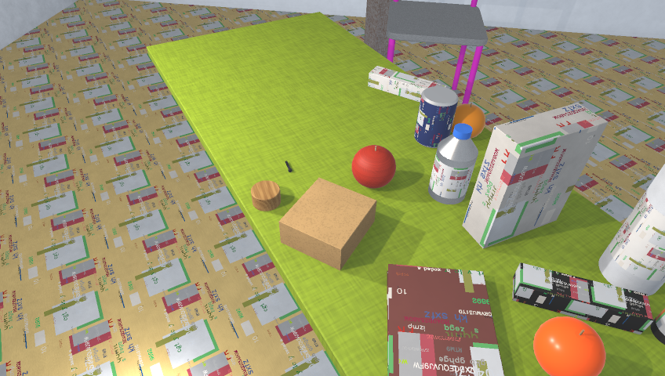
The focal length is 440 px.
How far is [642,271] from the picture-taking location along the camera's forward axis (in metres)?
0.64

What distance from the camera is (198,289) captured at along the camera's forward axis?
1.48 meters

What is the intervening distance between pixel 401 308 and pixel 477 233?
0.20 m

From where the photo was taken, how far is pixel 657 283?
0.65 m

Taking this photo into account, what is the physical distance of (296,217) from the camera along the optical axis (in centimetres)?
70.8

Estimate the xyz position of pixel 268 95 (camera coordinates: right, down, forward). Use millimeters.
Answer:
(-157, -228, 1083)

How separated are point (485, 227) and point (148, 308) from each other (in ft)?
3.75

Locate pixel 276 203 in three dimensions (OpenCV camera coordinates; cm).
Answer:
(-10.0, 2.7, 78.9)

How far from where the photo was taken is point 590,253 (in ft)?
2.40

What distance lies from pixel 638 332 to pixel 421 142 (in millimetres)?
498

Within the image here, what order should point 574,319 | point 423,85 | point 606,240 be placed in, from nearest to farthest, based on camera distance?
point 574,319, point 606,240, point 423,85

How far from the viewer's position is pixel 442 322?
61.3cm

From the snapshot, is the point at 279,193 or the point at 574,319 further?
the point at 279,193

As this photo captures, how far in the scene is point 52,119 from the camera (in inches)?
86.10

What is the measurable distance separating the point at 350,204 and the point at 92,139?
1.79m

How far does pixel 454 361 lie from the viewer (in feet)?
1.88

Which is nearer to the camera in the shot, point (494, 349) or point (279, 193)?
point (494, 349)

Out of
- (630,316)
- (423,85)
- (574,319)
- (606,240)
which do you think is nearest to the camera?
(574,319)

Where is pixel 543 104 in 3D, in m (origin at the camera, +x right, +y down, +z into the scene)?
(1.137, -0.451, 2.378)

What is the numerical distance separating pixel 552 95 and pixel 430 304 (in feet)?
7.27

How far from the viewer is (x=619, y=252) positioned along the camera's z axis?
663 mm

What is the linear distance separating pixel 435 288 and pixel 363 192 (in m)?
0.25
